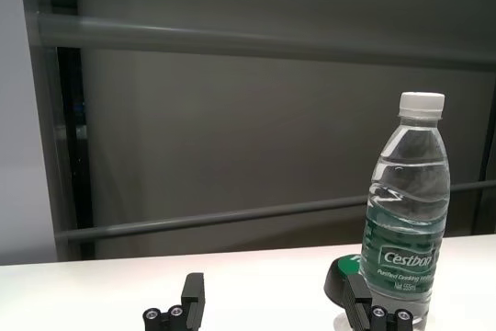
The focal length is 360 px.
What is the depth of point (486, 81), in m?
1.178
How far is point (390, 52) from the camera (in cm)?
78.5
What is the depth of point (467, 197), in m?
1.336
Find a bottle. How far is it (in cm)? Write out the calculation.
Location: (411, 182)
Edge pixels: (366, 212), (444, 224)
Apparent size = √((444 − 366)² + (224 − 212)²) = 79 px
Real size ≈ 6.1 cm
Depth = focal length × real size / apparent size = 360 × 6.1 / 79 = 27.8 cm
